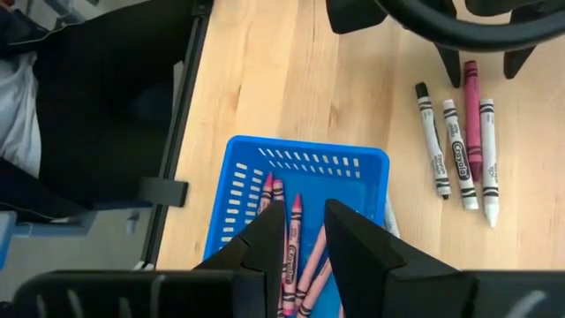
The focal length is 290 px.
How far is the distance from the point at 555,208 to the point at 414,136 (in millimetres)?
98

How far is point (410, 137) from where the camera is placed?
225mm

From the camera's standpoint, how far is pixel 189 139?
0.972 ft

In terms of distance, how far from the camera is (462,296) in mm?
38

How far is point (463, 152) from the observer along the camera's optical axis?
207 mm

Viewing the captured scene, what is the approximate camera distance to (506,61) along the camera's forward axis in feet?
0.669

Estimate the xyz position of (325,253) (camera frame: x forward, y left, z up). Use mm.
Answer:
(225, -35, -73)

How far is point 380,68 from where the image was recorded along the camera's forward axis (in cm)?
24.5

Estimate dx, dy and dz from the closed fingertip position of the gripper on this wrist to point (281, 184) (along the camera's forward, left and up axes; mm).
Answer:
(135, 10, -2)

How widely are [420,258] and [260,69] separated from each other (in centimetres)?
25.5

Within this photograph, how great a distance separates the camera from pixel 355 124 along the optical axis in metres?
0.242

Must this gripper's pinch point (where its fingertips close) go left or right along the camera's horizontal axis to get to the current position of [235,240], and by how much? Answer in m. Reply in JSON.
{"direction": "left", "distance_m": 0.022}

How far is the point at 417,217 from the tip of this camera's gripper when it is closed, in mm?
139

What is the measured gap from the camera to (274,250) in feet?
0.244

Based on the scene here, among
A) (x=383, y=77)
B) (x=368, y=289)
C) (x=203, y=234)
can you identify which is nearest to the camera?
(x=368, y=289)

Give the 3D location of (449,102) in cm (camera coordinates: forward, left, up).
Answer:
(21.6, -12.8, 4.4)

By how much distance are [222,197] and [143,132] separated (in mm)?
312

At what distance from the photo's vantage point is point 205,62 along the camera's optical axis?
311 mm

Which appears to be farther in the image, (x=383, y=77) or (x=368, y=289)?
(x=383, y=77)

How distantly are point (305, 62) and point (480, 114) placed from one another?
0.150m

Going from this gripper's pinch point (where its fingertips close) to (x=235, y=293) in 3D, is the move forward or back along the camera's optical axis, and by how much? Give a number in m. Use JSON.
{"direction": "back", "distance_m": 0.071}

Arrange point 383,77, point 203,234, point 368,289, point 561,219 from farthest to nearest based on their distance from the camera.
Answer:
point 203,234 > point 383,77 > point 561,219 > point 368,289

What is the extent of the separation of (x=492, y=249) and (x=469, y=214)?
1.02 inches

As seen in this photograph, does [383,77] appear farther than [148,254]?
No

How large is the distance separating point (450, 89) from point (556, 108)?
0.219 ft

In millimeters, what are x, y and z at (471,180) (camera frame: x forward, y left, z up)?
(202, -136, -14)

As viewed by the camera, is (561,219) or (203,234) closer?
(561,219)
